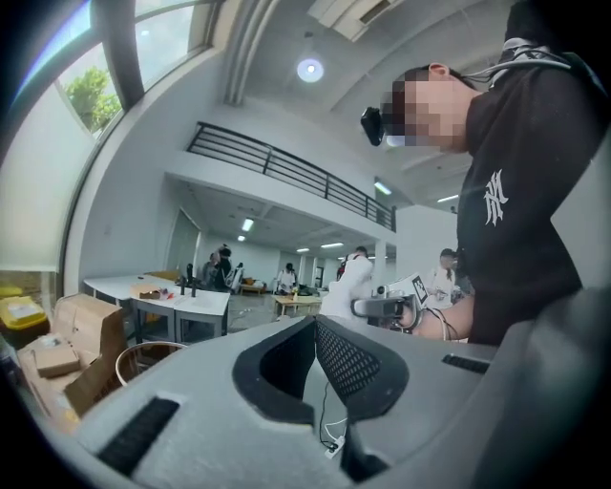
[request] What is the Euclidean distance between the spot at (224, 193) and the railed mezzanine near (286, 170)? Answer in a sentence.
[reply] Going straight from the spot at (224, 193) to the railed mezzanine near (286, 170) covers 1.57 m.
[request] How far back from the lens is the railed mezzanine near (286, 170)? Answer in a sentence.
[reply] In this image, the depth of the railed mezzanine near (286, 170) is roughly 3.06 m.
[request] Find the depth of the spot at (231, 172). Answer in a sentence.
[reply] The spot at (231, 172) sits 2.25 m from the camera.
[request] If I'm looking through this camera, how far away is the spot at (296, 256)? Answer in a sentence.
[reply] The image puts the spot at (296, 256) at a depth of 6.69 m.
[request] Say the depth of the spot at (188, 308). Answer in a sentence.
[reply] The distance between the lens and the spot at (188, 308) is 0.89 m.
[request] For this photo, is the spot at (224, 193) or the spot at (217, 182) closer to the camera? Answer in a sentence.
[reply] Looking at the spot at (224, 193) and the spot at (217, 182), the camera sits closer to the spot at (217, 182).
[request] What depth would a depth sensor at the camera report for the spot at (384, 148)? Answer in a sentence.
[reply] Judging by eye, the spot at (384, 148) is 3.89 m from the camera.
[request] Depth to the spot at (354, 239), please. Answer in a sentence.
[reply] The estimated depth of the spot at (354, 239) from the camera is 5.09 m.
